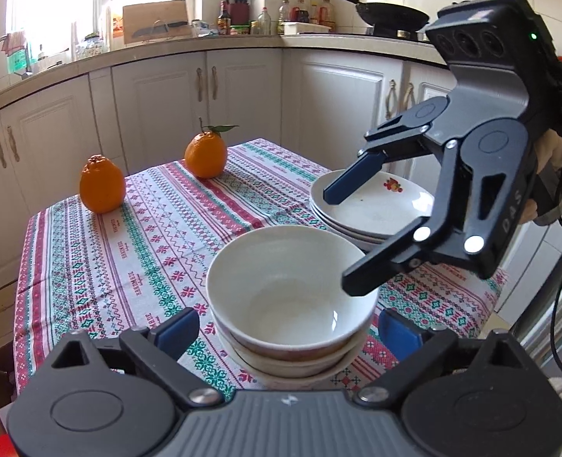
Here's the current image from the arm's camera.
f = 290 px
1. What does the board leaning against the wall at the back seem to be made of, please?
It looks like wood.
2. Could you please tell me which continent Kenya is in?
Kenya is in Africa.
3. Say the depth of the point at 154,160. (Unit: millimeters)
~1073 millimeters
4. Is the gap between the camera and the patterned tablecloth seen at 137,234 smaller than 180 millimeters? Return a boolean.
false
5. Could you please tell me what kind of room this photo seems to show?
It seems to be a kitchen, with pale cabinets and a worktop along the walls.
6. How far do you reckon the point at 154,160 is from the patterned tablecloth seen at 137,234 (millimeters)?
~830 millimeters
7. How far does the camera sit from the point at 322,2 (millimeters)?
~1279 millimeters
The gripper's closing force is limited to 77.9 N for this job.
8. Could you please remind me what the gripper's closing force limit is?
The closing force limit is 77.9 N.
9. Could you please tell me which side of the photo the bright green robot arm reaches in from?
The arm is black and grey, from the right.
